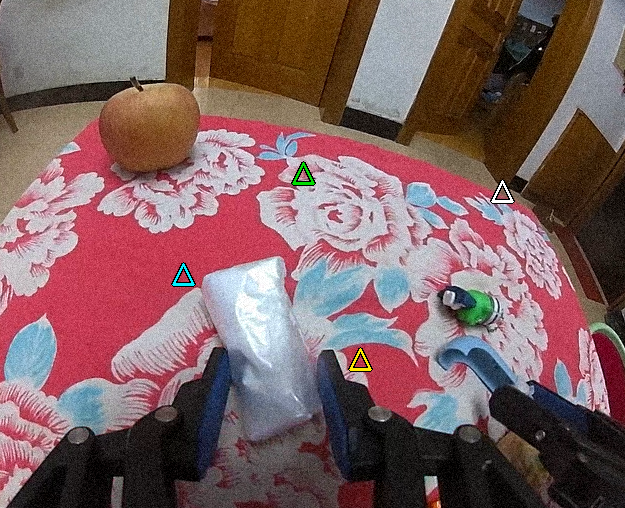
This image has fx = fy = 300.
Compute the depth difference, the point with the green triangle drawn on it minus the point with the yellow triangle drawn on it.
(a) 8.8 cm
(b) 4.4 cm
a
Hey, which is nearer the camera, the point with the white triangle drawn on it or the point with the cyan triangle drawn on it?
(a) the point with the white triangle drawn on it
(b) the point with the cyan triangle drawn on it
b
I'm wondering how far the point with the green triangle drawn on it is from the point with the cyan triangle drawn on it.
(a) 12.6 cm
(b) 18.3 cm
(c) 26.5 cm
a
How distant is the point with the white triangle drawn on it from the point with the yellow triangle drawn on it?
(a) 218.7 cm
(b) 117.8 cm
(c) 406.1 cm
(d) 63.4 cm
a
